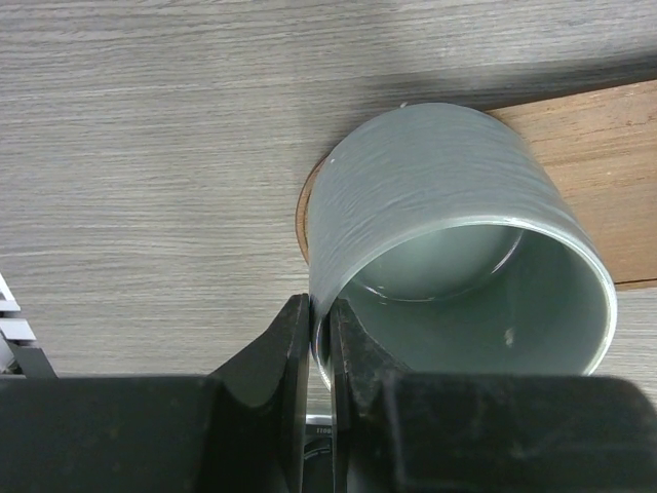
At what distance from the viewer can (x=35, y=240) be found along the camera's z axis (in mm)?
278

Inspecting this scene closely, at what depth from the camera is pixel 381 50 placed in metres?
0.200

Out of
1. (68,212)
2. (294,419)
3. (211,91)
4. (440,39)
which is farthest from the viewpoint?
(68,212)

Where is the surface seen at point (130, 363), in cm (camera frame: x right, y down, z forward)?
(-14.8, 8.7, 32.8)

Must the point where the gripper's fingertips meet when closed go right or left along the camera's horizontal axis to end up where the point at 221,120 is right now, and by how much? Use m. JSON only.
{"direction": "left", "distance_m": 0.050}

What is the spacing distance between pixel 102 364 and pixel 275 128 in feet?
0.769

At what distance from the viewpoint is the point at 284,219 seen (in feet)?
0.820

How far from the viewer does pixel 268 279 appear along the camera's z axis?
0.897 ft

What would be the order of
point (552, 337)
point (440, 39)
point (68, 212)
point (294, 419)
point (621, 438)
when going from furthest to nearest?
point (68, 212), point (440, 39), point (552, 337), point (294, 419), point (621, 438)

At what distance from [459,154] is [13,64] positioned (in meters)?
0.227

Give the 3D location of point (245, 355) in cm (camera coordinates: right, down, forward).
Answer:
(-1.7, 2.2, 9.1)

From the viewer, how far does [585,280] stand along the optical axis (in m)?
0.132

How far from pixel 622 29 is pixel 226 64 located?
17.3cm

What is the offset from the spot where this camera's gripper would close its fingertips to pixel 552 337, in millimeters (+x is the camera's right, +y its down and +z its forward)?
(82, 13, 3)

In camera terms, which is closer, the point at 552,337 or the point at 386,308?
the point at 552,337

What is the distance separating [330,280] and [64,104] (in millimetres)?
193

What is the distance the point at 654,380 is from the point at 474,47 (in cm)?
23.9

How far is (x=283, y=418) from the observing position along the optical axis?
0.068 meters

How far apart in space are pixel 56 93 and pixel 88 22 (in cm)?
4.4

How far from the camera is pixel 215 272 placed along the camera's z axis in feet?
0.902

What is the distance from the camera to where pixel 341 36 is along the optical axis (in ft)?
0.650

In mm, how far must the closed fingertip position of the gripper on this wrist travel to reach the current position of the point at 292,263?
117

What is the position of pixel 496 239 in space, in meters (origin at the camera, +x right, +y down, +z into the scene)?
(0.076, -0.003, 0.203)

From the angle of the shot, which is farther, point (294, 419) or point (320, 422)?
point (320, 422)

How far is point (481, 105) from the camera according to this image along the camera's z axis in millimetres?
205

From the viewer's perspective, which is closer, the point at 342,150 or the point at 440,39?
the point at 342,150

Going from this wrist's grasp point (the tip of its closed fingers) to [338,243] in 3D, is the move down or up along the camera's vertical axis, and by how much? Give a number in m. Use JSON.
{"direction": "up", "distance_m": 0.020}
